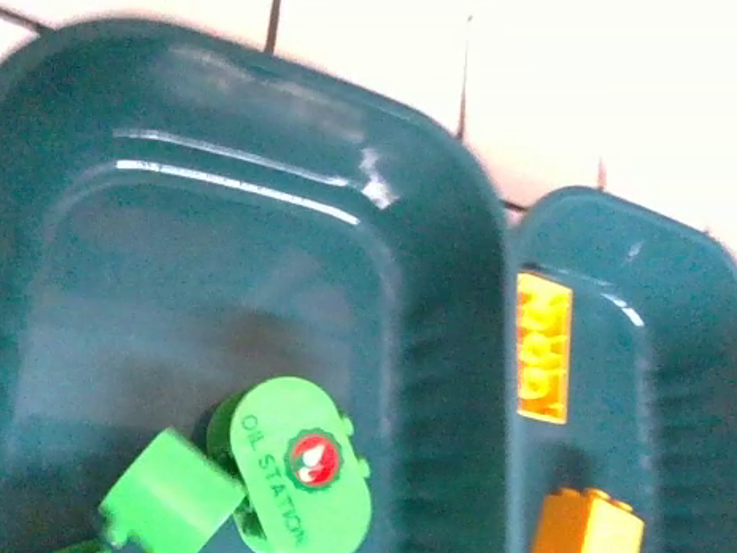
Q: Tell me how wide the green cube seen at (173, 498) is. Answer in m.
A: Close to 0.031 metres.
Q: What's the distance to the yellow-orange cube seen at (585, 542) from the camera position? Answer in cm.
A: Around 26.7 centimetres.
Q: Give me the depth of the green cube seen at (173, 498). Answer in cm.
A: Looks like 18.6 centimetres.
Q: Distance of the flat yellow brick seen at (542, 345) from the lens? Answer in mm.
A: Around 284 millimetres.
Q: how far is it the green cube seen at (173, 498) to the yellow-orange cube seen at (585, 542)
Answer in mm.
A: It's about 171 millimetres.
